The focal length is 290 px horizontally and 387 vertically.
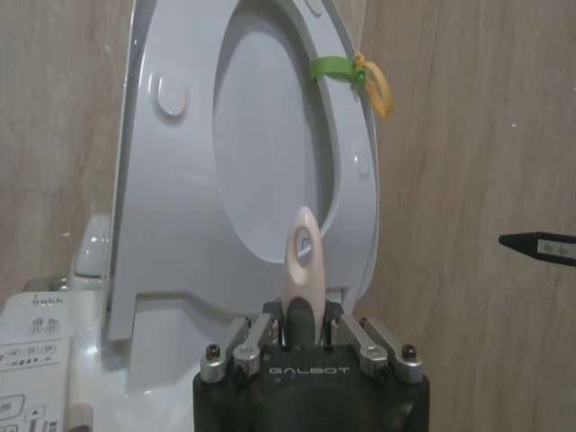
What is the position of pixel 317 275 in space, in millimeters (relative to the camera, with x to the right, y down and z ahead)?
(15, 24, 169)

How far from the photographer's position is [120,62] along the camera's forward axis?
0.57m

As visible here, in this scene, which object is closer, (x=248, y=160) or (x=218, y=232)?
(x=218, y=232)

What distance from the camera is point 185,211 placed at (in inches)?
12.28

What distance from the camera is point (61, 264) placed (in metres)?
0.55

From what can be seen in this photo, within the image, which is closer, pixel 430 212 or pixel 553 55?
pixel 553 55

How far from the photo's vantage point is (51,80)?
0.52 metres

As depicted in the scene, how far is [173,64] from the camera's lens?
1.021 feet

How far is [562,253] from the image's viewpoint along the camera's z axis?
10.52 inches

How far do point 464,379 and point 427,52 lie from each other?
60.3 centimetres

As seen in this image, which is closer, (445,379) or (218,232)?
(218,232)

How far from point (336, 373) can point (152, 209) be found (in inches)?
9.57

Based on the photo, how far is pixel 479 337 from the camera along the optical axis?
622 millimetres

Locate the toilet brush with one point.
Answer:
(301, 265)

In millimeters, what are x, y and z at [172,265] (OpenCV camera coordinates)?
(-130, 36, 320)

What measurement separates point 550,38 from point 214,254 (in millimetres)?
703

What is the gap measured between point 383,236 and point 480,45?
0.41 metres

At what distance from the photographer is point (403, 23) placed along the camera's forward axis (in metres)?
0.82
